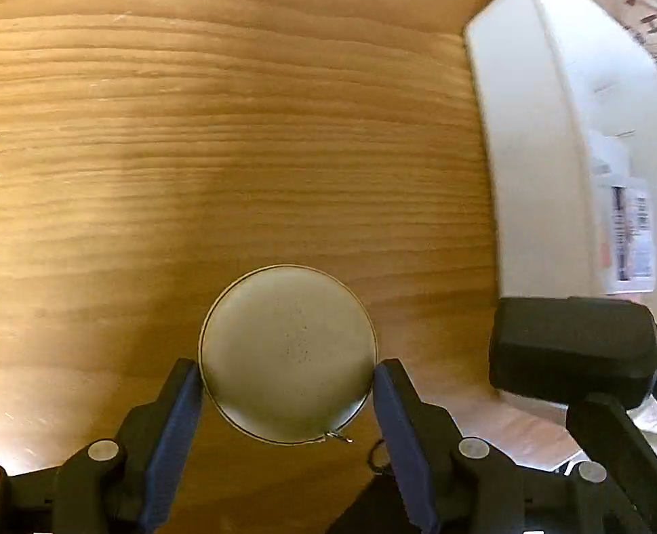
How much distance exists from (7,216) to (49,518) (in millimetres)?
148

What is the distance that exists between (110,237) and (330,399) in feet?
0.403

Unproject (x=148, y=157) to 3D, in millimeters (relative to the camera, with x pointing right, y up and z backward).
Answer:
(-84, 52, -178)

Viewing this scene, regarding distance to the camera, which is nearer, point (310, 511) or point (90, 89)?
point (90, 89)

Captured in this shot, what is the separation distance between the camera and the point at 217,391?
0.112 metres

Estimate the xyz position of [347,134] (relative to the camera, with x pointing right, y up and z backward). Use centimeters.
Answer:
(1.1, 7.3, -22.4)

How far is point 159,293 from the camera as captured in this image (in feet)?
0.585

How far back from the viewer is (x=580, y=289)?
200 millimetres

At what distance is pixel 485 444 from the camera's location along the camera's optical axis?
82 millimetres

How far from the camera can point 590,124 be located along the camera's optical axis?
1.153ft

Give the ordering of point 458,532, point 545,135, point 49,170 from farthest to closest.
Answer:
point 545,135 → point 49,170 → point 458,532

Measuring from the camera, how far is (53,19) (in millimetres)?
155

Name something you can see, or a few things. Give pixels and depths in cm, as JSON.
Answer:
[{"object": "black block", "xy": [573, 347], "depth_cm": 10.8}, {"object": "wooden desk", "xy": [80, 148], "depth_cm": 16.3}, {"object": "white bin", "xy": [528, 95], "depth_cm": 22.4}, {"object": "round cream-coloured disc", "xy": [287, 354], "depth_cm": 11.7}]

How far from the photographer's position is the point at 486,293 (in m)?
0.264

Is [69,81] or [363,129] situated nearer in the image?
[69,81]

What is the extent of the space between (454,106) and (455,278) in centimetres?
11.6

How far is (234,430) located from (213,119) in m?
0.154

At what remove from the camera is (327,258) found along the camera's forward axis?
0.215 meters
